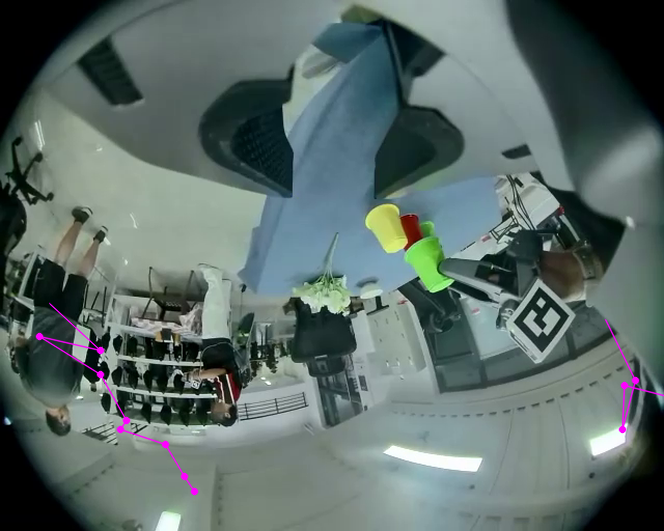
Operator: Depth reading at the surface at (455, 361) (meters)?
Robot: 2.37
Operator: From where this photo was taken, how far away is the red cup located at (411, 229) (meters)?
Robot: 0.32
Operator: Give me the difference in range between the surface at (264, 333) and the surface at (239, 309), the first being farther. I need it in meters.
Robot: 1.12
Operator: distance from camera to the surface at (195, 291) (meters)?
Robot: 1.79
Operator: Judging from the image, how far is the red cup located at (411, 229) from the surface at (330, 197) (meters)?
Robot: 0.19
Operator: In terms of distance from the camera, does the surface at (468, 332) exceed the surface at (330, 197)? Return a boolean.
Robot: true
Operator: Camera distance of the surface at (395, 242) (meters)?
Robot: 0.27
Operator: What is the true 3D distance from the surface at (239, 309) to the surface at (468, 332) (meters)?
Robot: 4.32
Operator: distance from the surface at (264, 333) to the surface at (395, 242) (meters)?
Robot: 4.26
